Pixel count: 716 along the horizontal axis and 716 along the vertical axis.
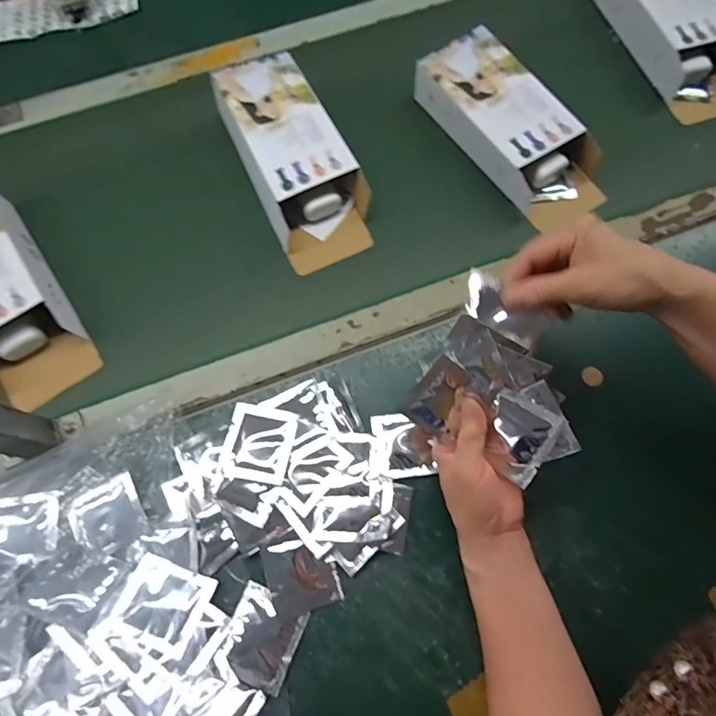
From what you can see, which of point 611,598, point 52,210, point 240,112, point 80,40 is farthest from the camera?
point 80,40

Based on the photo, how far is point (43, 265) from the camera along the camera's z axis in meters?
0.515

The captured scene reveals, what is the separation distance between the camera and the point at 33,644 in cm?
35.7

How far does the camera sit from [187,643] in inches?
14.61

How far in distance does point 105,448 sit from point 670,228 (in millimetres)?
635

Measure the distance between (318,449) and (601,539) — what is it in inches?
11.01

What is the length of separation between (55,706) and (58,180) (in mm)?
565

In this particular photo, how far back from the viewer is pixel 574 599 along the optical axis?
0.402 m

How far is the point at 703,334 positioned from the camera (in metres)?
0.343

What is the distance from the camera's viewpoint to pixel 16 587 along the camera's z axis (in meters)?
0.390

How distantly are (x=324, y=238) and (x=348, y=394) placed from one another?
7.76 inches

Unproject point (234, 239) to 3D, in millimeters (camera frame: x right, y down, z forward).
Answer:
(-178, -172, 655)

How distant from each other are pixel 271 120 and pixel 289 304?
252mm

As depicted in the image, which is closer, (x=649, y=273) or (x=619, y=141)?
(x=649, y=273)

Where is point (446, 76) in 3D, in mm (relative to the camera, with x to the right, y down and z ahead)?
(104, -329, 533)

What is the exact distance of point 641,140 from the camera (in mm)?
641

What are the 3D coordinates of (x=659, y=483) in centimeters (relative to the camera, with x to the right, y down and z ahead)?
(34.9, 14.5, 50.9)

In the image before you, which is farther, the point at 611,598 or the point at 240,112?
the point at 240,112

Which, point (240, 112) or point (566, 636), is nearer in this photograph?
point (566, 636)

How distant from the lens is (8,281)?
18.05 inches

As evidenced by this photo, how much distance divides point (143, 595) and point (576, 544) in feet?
1.298

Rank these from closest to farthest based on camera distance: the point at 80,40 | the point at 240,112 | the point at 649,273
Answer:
the point at 649,273
the point at 240,112
the point at 80,40

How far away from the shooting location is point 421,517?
1.375 feet
